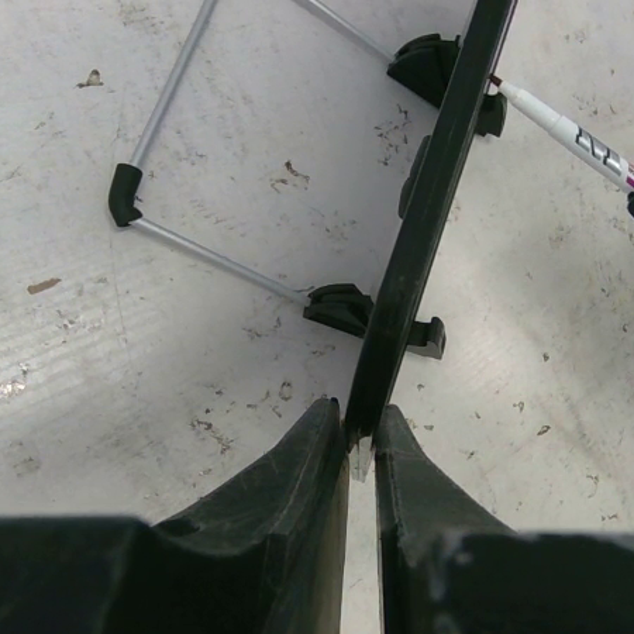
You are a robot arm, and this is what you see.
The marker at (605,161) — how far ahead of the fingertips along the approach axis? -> 14.2 centimetres.
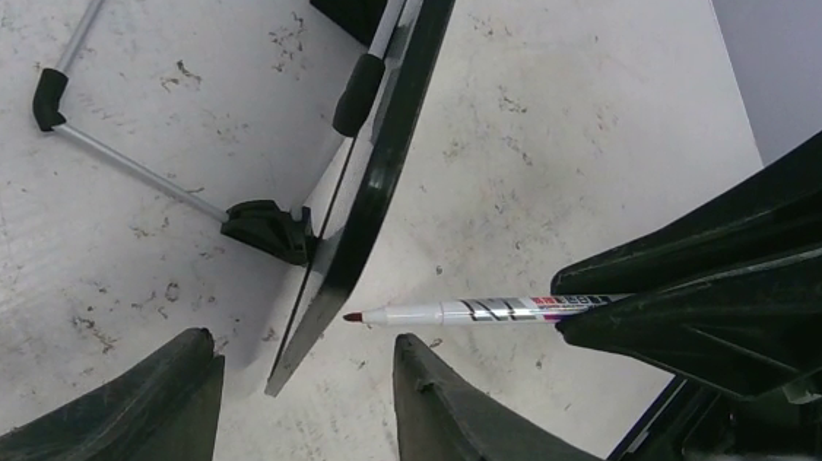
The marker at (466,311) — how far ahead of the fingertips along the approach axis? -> 5.3 centimetres.
